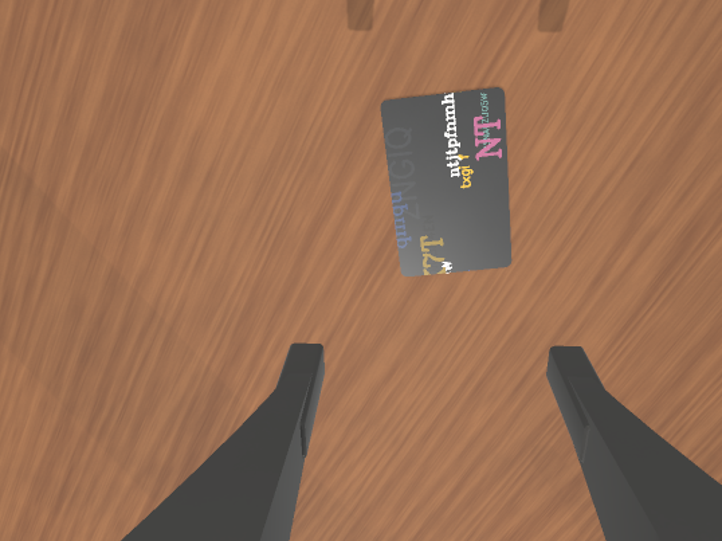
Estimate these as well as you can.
**Question:** State the lateral offset of the card with respect to the gripper tips.
**Answer:** right 0.012 m

**Question:** Compute the left/right, up/down and forward/back components of the move to the spot at (485, 453), in the hand frame.
(A) left 0.038 m, down 0.142 m, forward 0.107 m (B) right 0.038 m, down 0.142 m, forward 0.107 m (C) right 0.038 m, up 0.142 m, forward 0.107 m (D) left 0.038 m, up 0.142 m, forward 0.107 m
**Answer:** B

**Question:** Depth reading at the card?
(A) 0.339 m (B) 0.237 m (C) 0.485 m
**Answer:** B

**Question:** How far away is the spot at (255, 283) from the hand's fingertips?
(A) 0.074 m (B) 0.039 m (C) 0.266 m (D) 0.140 m
**Answer:** D

**Question:** Need the vertical delta between the gripper's pointing axis and the card in tool coordinates.
**Answer:** up 0.020 m

